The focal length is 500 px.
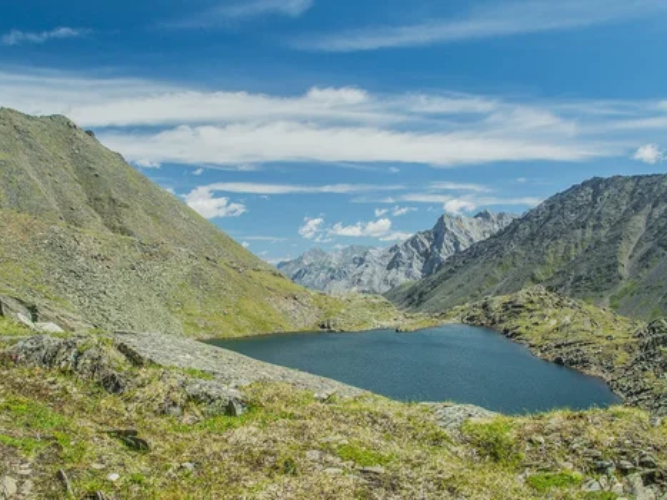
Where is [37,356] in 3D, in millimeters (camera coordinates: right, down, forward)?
(-13451, 4869, 23838)

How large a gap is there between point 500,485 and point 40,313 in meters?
40.3

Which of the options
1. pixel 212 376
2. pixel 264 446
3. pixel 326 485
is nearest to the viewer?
pixel 326 485

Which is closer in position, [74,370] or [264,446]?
[264,446]

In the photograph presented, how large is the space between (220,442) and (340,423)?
5.82 meters

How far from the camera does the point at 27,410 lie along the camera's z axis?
62.4ft

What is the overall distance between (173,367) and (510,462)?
61.0 feet

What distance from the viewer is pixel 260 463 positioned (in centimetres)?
1826

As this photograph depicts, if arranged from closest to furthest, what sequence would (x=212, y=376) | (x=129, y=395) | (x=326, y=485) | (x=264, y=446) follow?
(x=326, y=485) < (x=264, y=446) < (x=129, y=395) < (x=212, y=376)

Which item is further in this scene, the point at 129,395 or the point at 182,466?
the point at 129,395

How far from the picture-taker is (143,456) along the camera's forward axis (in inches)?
696

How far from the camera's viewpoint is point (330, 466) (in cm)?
1847

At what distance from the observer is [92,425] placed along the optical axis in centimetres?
1940

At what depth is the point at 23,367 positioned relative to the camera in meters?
23.0

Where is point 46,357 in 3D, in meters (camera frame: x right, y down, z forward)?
(-13.14, 4.96, 23.95)

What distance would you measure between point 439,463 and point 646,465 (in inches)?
357

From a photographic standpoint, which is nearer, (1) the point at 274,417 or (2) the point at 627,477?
(2) the point at 627,477

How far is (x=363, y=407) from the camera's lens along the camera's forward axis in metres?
25.6

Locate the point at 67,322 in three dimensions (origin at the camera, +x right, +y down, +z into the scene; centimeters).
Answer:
(-2395, 654, 4704)

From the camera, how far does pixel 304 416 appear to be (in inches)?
933

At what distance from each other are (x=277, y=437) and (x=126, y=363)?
10059mm

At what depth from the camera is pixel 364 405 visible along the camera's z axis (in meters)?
26.9

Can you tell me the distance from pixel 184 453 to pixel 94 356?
29.9 ft
